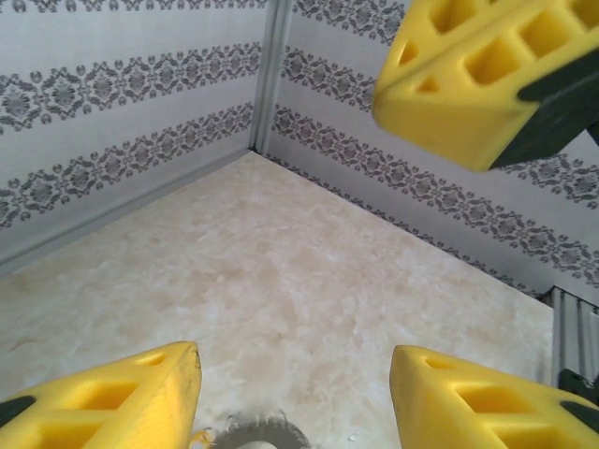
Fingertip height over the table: 35.0 cm
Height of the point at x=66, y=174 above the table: 8.4 cm
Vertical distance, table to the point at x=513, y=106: 41.2 cm
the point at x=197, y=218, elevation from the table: 0.0 cm
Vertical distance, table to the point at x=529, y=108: 41.3 cm
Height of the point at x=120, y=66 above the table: 22.8 cm
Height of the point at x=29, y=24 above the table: 28.9 cm
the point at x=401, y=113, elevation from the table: 40.0 cm
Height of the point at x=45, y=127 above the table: 16.4 cm
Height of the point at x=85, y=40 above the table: 26.7 cm
